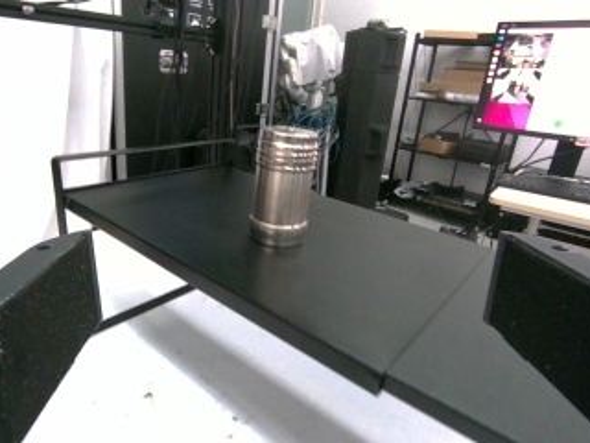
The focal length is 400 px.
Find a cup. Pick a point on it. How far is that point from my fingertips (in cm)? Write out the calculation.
Where the fingertips would meet: at (285, 243), depth ≈ 11.2 cm
Cup: at (284, 185), depth ≈ 26.9 cm
Ahead = object depth − fingertip depth = 26.9 − 11.2 = 15.7 cm
Right of the fingertips ≈ 1.2 cm
Down from the fingertips ≈ -3.0 cm
Distance = √(ahead² + right² + down²) = √(15.7² + 1.2² + (-3.0)²) = 16.0 cm
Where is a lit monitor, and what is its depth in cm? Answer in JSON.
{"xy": [574, 78], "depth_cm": 125.1}
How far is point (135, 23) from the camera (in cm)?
113.2
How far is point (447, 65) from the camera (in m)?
2.915
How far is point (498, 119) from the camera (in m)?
1.413
